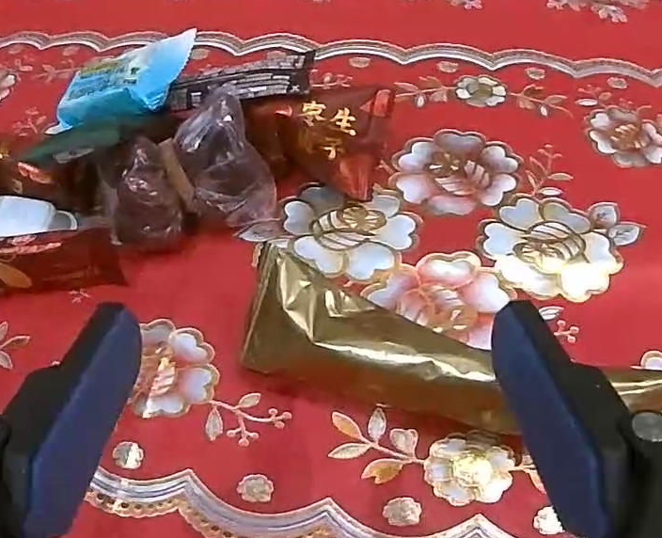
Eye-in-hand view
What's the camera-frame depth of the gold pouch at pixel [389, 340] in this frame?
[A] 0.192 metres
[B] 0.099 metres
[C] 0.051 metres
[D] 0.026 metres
A
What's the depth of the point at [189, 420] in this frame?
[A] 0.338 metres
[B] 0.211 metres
B
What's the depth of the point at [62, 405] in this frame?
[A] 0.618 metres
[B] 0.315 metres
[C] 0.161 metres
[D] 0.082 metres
D
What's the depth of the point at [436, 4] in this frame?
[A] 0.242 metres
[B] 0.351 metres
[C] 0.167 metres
B
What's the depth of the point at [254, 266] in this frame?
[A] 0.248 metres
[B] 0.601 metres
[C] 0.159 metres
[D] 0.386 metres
A
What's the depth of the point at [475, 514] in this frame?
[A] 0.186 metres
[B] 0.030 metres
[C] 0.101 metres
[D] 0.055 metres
A
